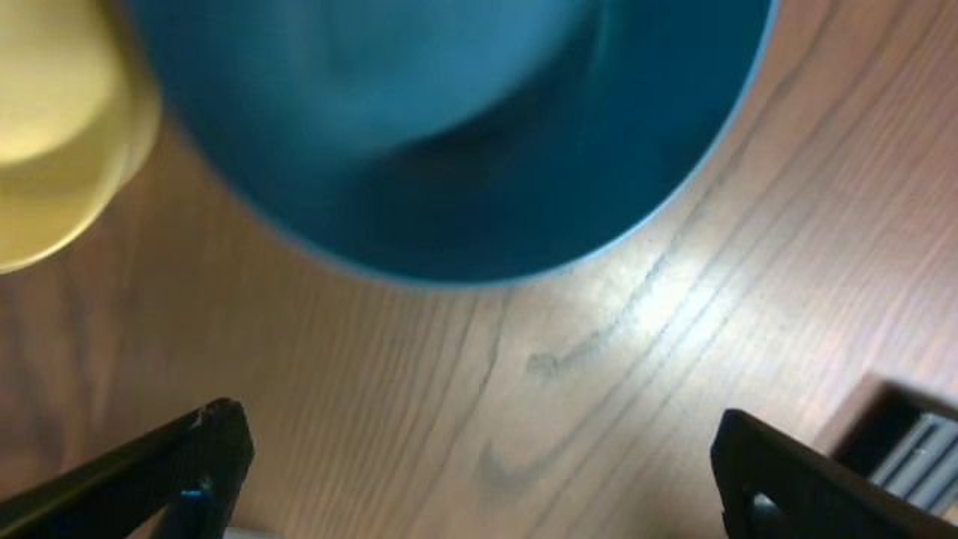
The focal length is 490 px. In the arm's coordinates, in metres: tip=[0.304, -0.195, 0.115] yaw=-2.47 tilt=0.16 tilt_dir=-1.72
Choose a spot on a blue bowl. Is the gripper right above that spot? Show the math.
Blue bowl: pixel (476, 207)
Spot straight below the gripper: (442, 255)
Gap right in the picture ≈ 0.014 m
Gap up in the picture ≈ 0.025 m
Picture right, in the arm's axes = (cos(yaw), sin(yaw)) = (cos(-2.47), sin(-2.47)) = (-0.783, -0.622)
Picture up, in the arm's axes = (-sin(yaw), cos(yaw)) = (0.622, -0.783)
Move = gap right · picture right + gap up · picture up = 0.014 · (-0.783, -0.622) + 0.025 · (0.622, -0.783) = (0.005, -0.028) m
Target = tip + move = (0.304, -0.195) + (0.005, -0.028) = (0.309, -0.223) m
Length of the move = √(0.005² + (-0.028)²) = 0.028 m
Lined up (within 0.02 m)? 0.028 ≥ 0.02, so no
